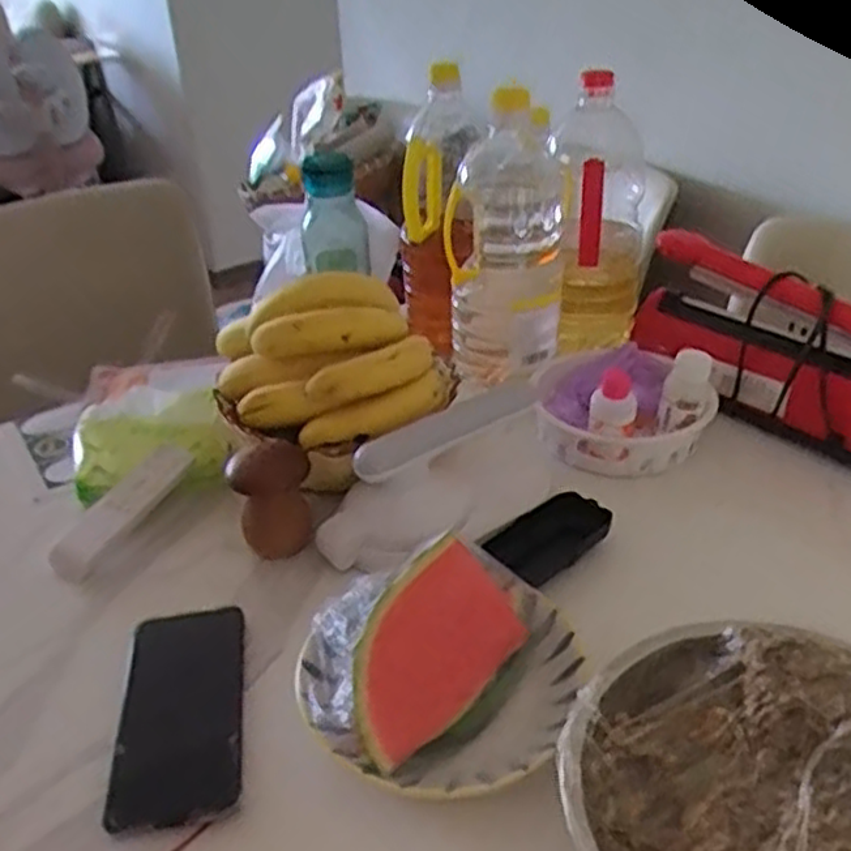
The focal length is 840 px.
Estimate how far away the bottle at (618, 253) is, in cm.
86.6
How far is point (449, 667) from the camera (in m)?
0.482
